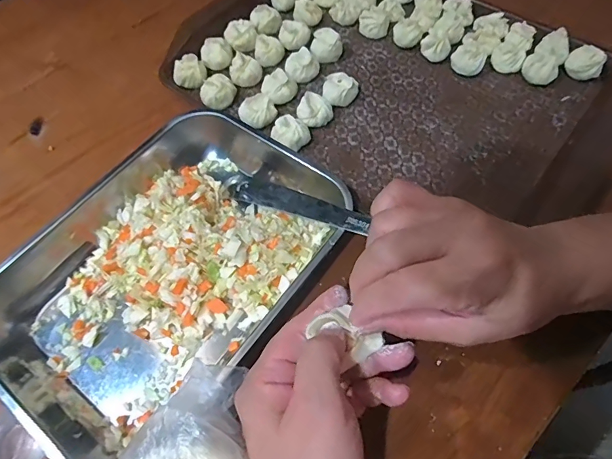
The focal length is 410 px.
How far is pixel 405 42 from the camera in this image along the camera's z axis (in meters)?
0.42

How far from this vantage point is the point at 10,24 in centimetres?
49.4

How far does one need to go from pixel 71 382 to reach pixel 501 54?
475 millimetres

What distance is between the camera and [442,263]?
188mm

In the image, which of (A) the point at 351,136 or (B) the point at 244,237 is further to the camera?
(A) the point at 351,136

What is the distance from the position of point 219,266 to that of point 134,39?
332mm

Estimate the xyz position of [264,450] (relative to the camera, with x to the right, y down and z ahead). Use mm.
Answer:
(-19, 101, 186)

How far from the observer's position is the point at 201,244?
310mm

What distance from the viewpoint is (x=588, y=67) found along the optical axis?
38.9 centimetres

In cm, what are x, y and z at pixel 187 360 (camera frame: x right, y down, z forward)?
(-8.6, 9.5, 29.8)

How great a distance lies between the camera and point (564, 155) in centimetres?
36.1

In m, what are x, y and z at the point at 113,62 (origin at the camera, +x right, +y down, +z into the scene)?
(-0.217, -0.188, 0.465)

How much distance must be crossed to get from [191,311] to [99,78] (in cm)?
30.4

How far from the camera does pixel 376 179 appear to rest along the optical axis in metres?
0.36

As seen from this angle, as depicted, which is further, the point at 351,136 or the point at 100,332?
the point at 351,136

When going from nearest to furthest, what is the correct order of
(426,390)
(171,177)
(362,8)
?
(426,390) < (171,177) < (362,8)

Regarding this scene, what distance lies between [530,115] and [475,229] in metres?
0.26

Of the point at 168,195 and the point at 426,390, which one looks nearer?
the point at 426,390

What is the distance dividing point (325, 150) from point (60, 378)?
0.27 m

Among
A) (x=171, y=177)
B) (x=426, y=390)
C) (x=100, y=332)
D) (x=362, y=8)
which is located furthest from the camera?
(x=362, y=8)

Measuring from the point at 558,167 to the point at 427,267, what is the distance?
0.25 metres

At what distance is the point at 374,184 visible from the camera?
35.7 centimetres

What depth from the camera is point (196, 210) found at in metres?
0.32
